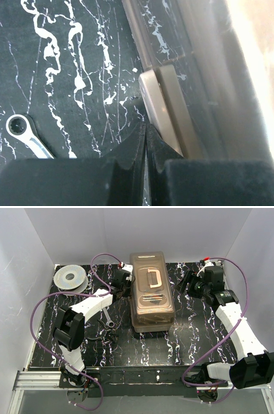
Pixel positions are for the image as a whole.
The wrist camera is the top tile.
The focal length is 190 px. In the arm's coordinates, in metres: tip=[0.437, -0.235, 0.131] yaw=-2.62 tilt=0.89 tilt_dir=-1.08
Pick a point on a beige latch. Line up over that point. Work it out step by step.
Beige latch: at (163, 107)
Going straight down, the gripper lands at: (143, 118)
Gap right in the image ≈ 0.013 m
Gap up in the image ≈ 0.016 m
Image right, in the arm's axes = (cos(yaw), sin(yaw)) = (cos(-2.62), sin(-2.62)) = (-0.867, -0.498)
Image up, in the arm's axes = (-sin(yaw), cos(yaw)) = (0.498, -0.867)
Move = gap right × image right + gap up × image up = 0.013 × (-0.867, -0.498) + 0.016 × (0.498, -0.867) = (-0.003, -0.020) m
Target = tip + move = (0.437, -0.235) + (-0.003, -0.020) = (0.434, -0.255) m
Length of the move = √((-0.003)² + (-0.020)²) = 0.02022 m
Lined up already (within 0.02 m)? 0.02022 ≥ 0.02, so no
